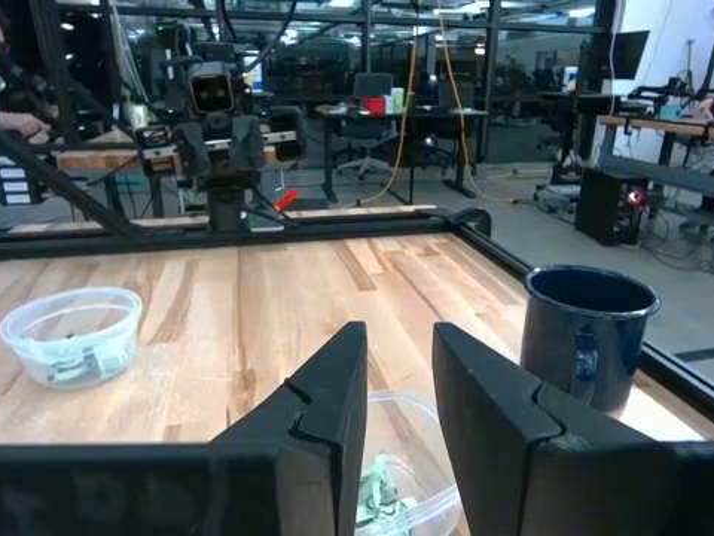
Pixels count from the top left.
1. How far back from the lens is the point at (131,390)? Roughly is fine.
Approx. 0.40 metres
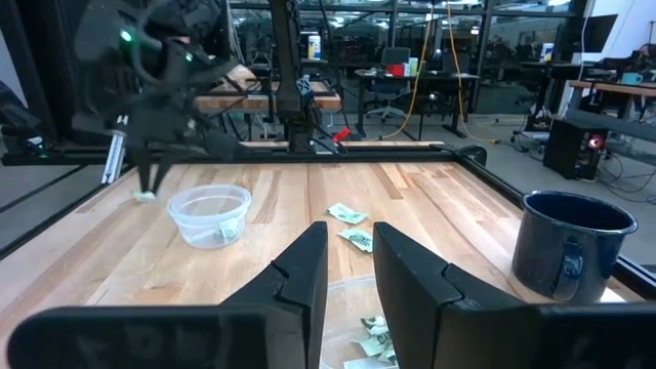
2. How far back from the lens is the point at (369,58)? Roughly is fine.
Approx. 4.01 metres
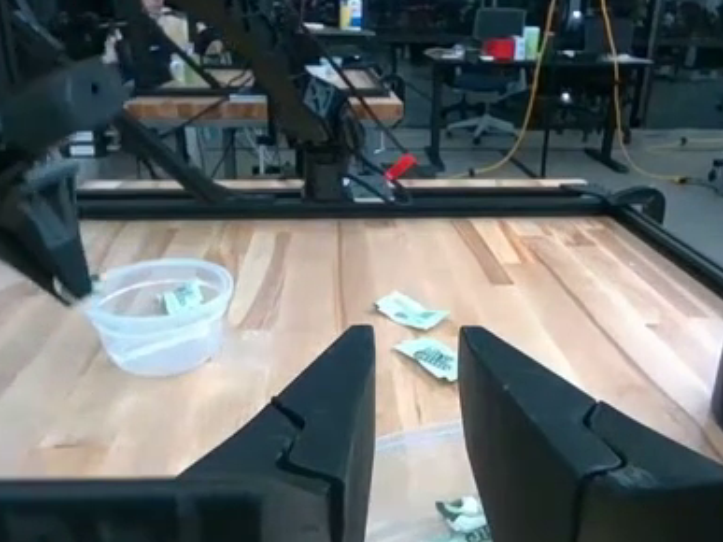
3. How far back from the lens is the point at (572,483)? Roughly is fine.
Approx. 0.06 metres
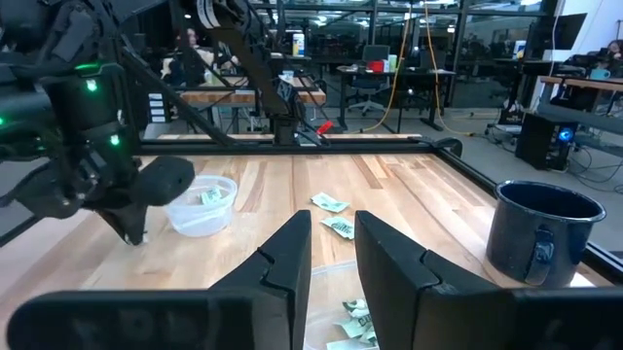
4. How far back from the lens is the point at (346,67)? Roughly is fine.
Approx. 3.57 metres
